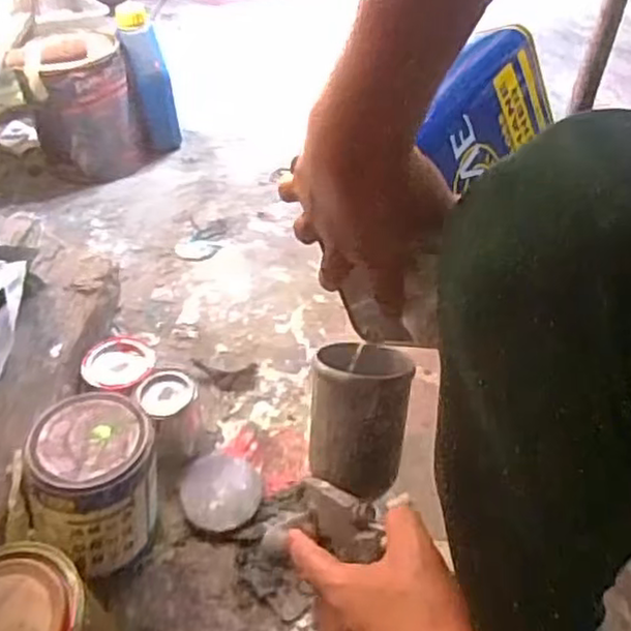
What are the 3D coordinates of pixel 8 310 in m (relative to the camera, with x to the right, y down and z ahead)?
(-0.300, -0.014, 0.711)

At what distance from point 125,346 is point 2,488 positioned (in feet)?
0.657

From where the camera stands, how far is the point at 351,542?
0.506 m

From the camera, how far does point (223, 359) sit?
88.5 centimetres

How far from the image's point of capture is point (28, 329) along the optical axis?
30.30 inches

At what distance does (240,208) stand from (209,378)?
1.121 ft

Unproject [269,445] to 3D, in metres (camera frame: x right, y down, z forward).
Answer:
(-0.048, 0.129, 0.801)

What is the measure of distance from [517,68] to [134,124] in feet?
2.538

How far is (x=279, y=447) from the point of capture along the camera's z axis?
80.1 cm

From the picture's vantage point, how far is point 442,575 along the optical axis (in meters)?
0.438

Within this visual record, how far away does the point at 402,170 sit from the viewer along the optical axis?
0.387m

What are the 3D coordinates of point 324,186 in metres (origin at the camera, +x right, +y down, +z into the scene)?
(0.006, -0.076, 0.385)

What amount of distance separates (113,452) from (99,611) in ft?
0.470

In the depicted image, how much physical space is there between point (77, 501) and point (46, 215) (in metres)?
0.605

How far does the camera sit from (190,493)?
0.749m

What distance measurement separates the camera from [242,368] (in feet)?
2.866

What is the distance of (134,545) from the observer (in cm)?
67.1
